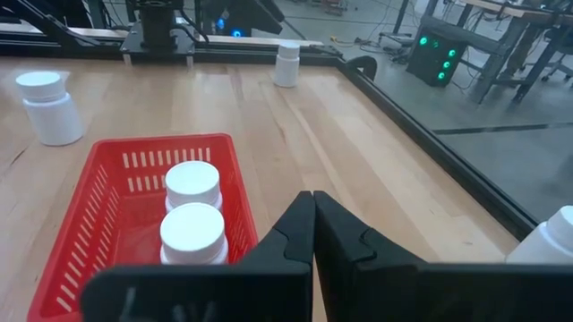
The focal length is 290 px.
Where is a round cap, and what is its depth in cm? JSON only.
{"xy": [192, 231], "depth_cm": 16.1}
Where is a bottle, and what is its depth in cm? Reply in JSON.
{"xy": [47, 98], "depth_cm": 28.4}
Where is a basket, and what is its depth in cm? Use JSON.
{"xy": [108, 235], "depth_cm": 22.0}
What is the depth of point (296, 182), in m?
0.31
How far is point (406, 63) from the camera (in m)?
3.60
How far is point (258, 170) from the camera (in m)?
0.32
